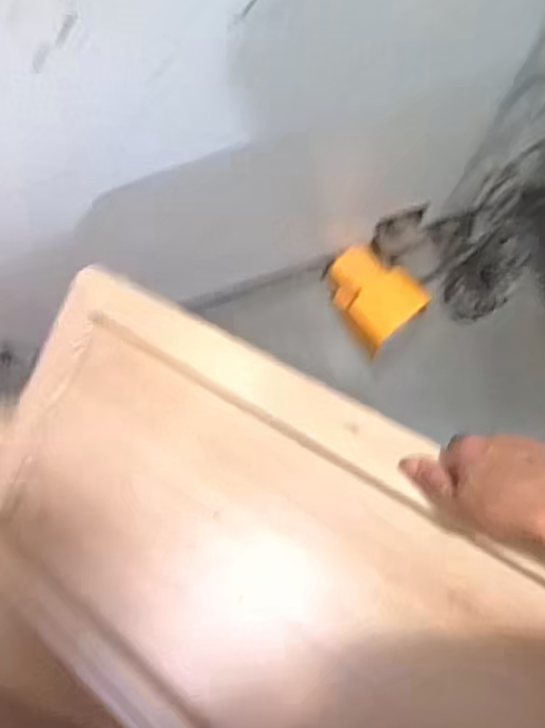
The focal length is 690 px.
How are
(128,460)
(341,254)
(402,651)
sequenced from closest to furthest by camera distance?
1. (402,651)
2. (128,460)
3. (341,254)

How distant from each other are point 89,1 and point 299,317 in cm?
75.5

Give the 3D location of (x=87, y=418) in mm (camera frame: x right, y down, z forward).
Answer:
(-220, 68, 842)

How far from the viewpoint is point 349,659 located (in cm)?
58.9

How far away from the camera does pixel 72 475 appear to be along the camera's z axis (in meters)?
0.836

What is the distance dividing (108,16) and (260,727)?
69.5cm

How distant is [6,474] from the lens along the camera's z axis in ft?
2.941

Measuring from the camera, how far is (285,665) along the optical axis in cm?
61.3

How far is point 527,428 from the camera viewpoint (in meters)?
1.367

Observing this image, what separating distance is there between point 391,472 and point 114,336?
0.403 metres

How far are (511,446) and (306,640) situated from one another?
0.260 metres

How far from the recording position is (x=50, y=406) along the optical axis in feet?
2.878

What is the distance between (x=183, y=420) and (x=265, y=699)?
30.0 cm

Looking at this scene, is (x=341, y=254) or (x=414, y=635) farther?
(x=341, y=254)

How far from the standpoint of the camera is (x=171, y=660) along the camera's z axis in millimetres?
675

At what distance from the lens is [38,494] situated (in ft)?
2.812

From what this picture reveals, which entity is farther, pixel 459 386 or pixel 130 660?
pixel 459 386

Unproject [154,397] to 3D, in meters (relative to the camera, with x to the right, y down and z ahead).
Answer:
(-0.132, 0.040, 0.790)

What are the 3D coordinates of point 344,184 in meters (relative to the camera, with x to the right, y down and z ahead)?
(0.138, -0.332, 1.349)

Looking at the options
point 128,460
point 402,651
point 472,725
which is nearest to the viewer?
point 472,725

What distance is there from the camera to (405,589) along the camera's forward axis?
569 millimetres

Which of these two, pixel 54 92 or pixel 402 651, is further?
pixel 54 92

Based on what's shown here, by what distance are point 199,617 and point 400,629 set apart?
213 mm
